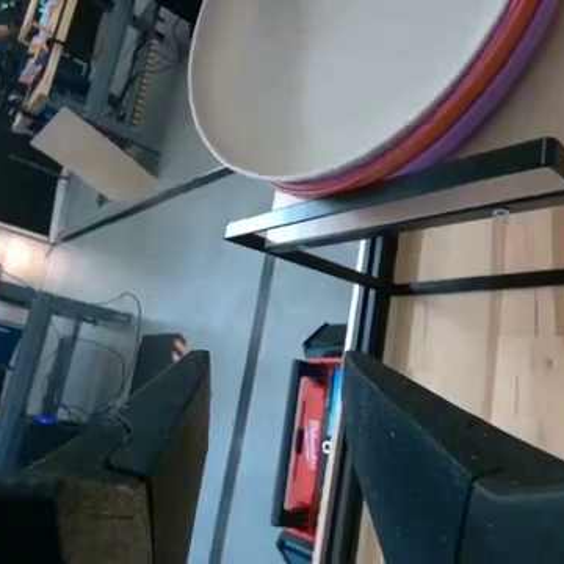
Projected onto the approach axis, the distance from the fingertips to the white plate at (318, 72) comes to 22.9 cm.
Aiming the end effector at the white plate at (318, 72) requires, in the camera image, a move up.
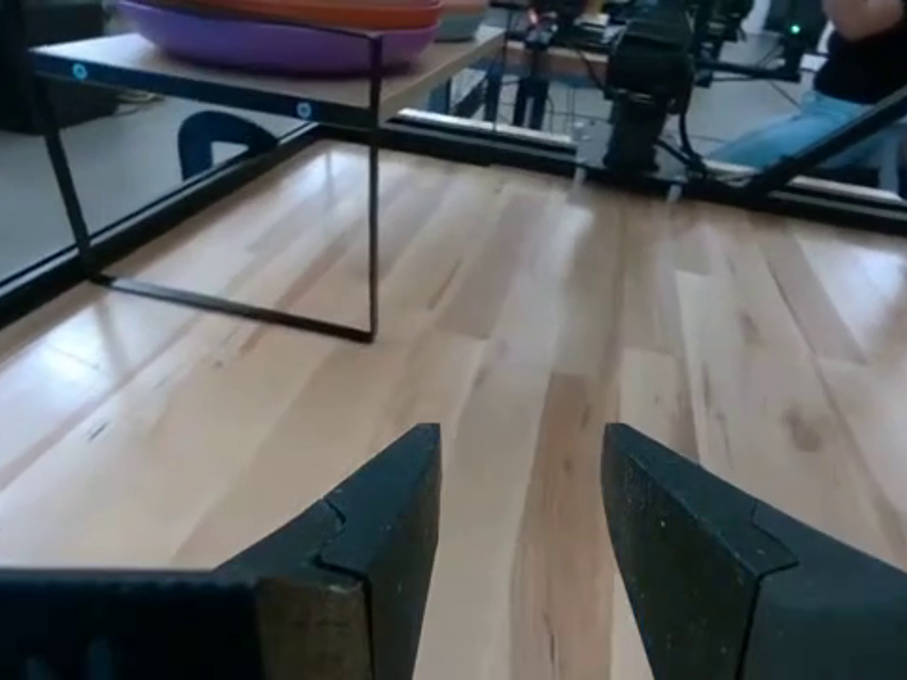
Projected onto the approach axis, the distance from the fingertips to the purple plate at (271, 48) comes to 24.9 cm.
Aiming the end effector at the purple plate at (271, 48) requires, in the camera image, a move up.
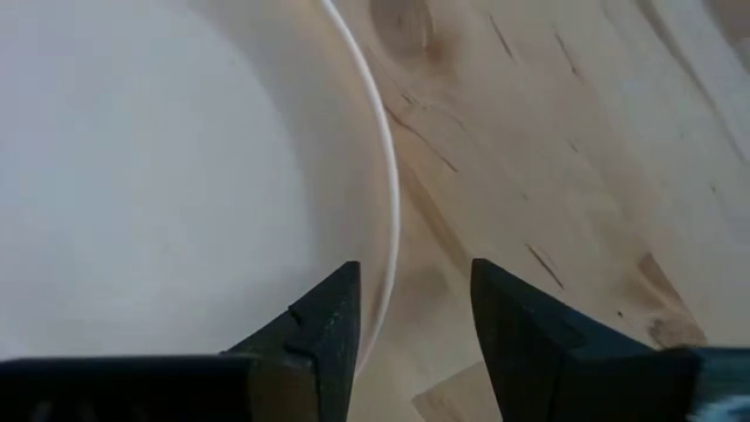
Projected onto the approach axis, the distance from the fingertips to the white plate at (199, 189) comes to 2.8 cm.
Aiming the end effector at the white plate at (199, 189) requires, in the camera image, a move up.
